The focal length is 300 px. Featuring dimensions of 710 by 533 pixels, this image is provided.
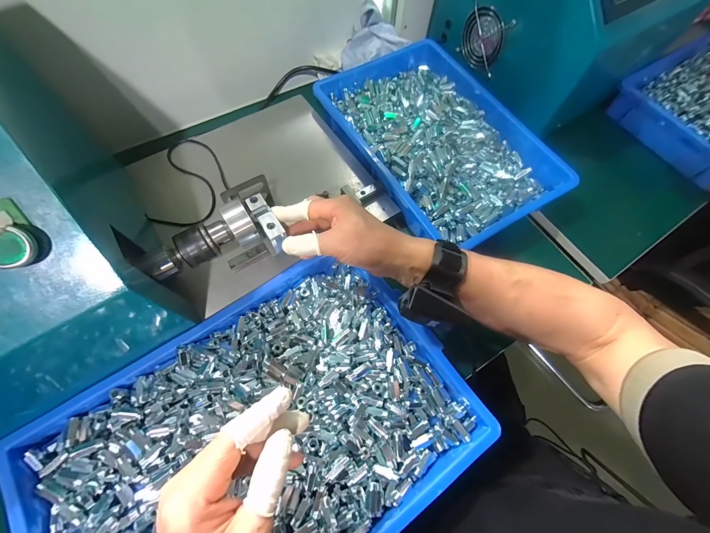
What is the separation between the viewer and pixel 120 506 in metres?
0.307

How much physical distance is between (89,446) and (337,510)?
263 millimetres

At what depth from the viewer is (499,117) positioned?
1.601ft

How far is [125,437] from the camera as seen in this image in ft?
1.061

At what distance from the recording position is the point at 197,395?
1.126 feet

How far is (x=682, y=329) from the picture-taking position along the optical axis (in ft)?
2.311

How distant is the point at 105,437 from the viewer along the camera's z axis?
1.056 feet

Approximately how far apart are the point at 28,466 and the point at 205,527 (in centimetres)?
26.5

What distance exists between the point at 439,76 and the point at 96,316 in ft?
2.072

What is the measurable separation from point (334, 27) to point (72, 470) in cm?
69.7

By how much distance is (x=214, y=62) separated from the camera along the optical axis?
50.8 centimetres

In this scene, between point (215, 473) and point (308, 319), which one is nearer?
point (215, 473)

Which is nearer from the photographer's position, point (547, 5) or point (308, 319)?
point (308, 319)

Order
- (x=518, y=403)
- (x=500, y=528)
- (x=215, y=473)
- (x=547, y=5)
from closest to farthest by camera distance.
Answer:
(x=215, y=473), (x=500, y=528), (x=547, y=5), (x=518, y=403)

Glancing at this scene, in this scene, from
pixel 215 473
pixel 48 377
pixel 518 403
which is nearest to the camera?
pixel 215 473

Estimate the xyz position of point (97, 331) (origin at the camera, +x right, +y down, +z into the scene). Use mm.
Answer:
(-310, 78, 366)

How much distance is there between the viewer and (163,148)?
1.524 feet

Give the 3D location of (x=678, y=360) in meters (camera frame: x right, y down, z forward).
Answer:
(0.261, 0.075, 0.245)

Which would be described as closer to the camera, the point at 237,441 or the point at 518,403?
the point at 237,441

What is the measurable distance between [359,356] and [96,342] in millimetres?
312

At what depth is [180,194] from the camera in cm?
44.1

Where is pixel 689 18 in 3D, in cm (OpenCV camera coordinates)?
(54.3, -40.3, 49.5)

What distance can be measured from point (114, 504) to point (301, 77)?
650 millimetres
